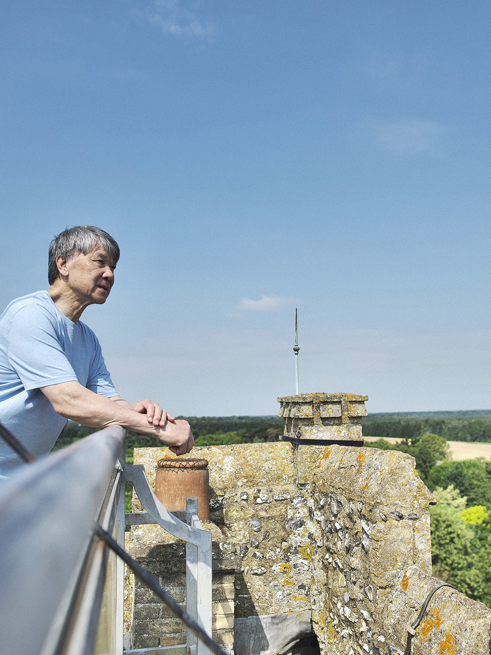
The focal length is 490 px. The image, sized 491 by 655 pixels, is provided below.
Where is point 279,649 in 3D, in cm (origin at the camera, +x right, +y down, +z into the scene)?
(27, 250, 381)

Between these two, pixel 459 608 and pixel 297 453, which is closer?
pixel 459 608

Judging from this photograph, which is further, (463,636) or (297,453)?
(297,453)

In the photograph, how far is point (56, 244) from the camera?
183 cm

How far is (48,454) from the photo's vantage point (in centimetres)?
49

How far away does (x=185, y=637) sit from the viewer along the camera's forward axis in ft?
9.11

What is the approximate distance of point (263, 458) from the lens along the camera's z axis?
13.6ft

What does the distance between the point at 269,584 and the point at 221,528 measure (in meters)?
0.59

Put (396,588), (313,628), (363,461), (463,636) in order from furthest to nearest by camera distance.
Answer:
(313,628) → (363,461) → (396,588) → (463,636)

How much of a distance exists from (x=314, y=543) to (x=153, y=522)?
2087mm

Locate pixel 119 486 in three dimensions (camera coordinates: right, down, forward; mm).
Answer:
(-418, 527, 1623)

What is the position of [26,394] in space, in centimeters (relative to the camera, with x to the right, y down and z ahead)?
(-68, 21, 151)

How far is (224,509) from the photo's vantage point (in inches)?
157

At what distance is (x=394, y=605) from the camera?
8.49 feet

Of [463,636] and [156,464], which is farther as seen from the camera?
[156,464]

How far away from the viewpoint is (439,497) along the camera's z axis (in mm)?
31812

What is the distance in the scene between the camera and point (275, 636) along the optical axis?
380 cm

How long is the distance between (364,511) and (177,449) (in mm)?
1714

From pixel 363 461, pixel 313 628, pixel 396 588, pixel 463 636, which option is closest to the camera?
pixel 463 636

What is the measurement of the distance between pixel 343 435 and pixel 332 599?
1201 millimetres

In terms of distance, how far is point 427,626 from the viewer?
7.32 feet

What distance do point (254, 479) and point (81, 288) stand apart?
2.77m

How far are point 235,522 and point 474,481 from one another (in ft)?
149
